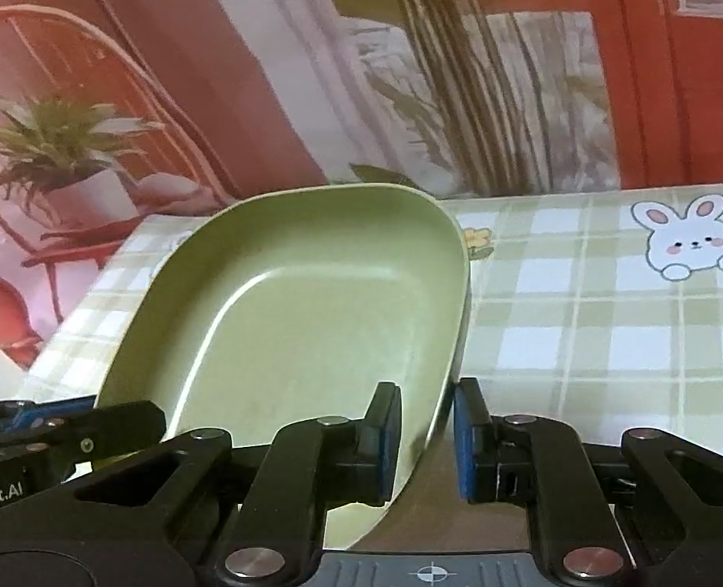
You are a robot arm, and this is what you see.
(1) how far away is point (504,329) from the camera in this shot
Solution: 35.6 cm
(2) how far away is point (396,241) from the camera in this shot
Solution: 20.3 cm
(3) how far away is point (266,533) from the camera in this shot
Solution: 6.5 cm
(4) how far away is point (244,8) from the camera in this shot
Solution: 43.5 cm
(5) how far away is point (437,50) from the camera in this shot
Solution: 42.1 cm
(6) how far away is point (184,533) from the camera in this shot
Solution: 6.8 cm
